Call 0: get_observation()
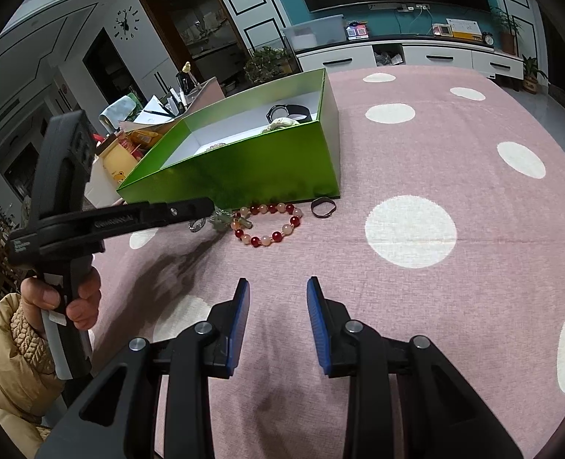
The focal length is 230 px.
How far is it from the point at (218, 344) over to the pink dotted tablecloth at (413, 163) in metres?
Measured in 3D, the distance from the point at (218, 344) to the pink dotted tablecloth at (413, 163) is 0.217 metres.
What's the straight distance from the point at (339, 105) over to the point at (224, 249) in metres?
The distance separating the point at (339, 105) and the point at (224, 249) is roughly 0.292 metres.
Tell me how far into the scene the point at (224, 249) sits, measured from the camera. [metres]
From the viewpoint of this photo, the point at (224, 249) is 0.207 metres away.
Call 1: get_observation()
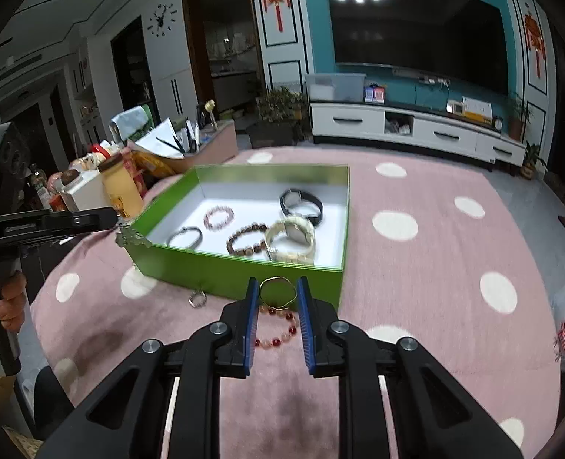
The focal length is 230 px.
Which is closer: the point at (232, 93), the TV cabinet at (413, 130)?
Between the point at (232, 93) and the TV cabinet at (413, 130), the one that comes first in depth is the TV cabinet at (413, 130).
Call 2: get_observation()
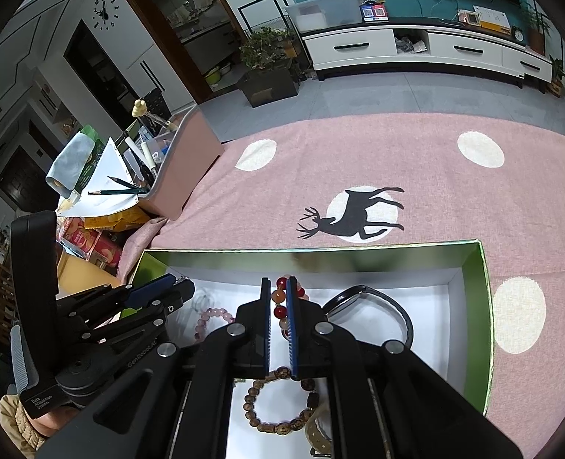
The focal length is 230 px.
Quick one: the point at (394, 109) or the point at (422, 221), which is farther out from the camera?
Depth comparison of the point at (422, 221) and the point at (394, 109): the farther is the point at (394, 109).
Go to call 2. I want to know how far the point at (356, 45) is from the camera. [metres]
The distance from the camera to the point at (356, 45) comes out to 1.044 metres.
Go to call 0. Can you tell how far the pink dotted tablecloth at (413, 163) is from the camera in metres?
The image puts the pink dotted tablecloth at (413, 163) at a depth of 0.189 metres.
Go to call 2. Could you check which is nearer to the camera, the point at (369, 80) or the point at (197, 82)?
In the comparison between the point at (369, 80) and the point at (197, 82), the closer to the camera is the point at (369, 80).
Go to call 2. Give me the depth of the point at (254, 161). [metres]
The distance from the camera to the point at (254, 161) is 0.325 metres.
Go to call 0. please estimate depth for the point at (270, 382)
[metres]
The point at (270, 382) lies at roughly 0.117 metres from the camera.
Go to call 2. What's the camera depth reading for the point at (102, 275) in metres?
The point at (102, 275) sits 0.273 metres from the camera.
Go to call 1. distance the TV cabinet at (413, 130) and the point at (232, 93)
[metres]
The direct distance between the TV cabinet at (413, 130) and the point at (232, 93) works out to 2.708 metres.
